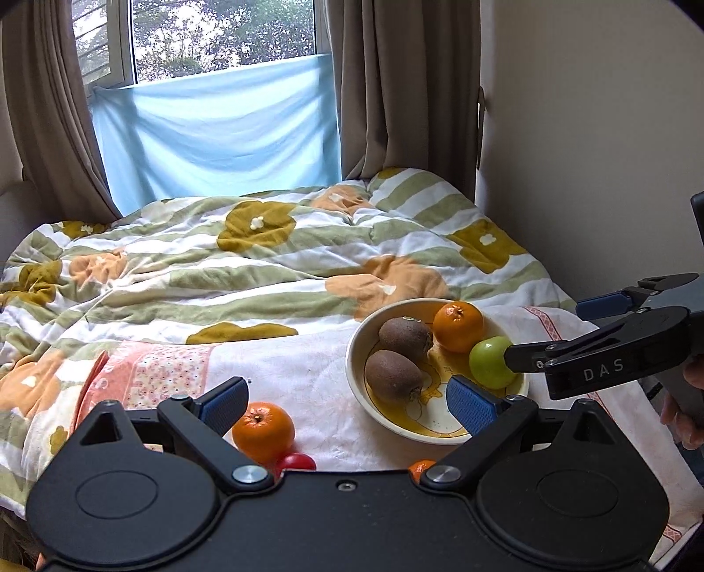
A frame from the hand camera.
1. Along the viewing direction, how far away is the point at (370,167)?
47.2 in.
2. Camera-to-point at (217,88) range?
43.2 in.
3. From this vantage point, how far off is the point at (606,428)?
2.7 in.
